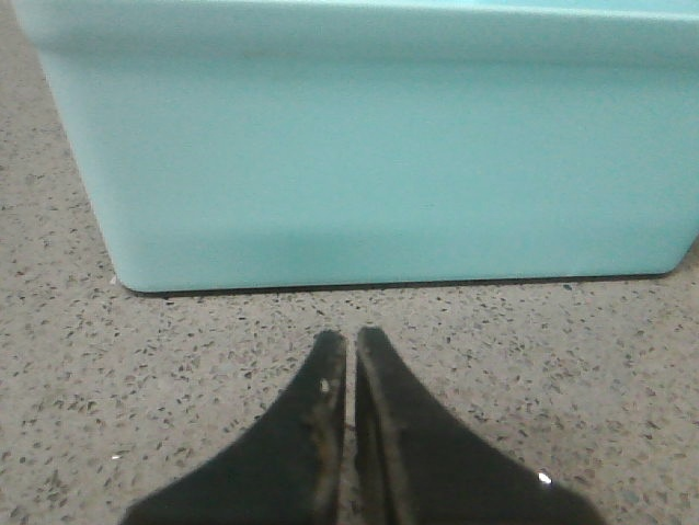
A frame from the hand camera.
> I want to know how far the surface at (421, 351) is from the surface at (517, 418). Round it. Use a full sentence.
The estimated distance from the surface at (517, 418) to the surface at (421, 351) is 4 cm.
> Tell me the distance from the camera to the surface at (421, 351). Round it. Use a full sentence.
The distance from the camera to the surface at (421, 351) is 18 cm.
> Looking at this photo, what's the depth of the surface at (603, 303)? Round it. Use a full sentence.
The distance between the lens and the surface at (603, 303) is 21 cm.
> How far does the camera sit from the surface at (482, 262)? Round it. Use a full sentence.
From the viewpoint of this photo, the surface at (482, 262) is 20 cm away.
